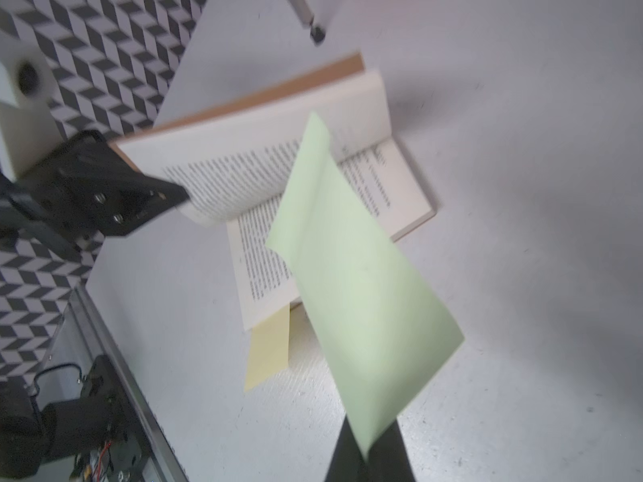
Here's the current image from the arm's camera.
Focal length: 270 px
From the lens, the spot at (461, 222) is about 7.5 inches away.
The spot at (90, 111) is at a depth of 20.3 inches.
Subtracting the depth of the spot at (412, 393) from that of the spot at (185, 72) gives 16.9 inches.
The photo places the spot at (613, 312) at a depth of 5.4 inches.
The photo places the spot at (600, 293) at a depth of 5.6 inches.
In the real scene, the spot at (641, 146) and the spot at (185, 72) are separated by 23.7 inches, point to point.
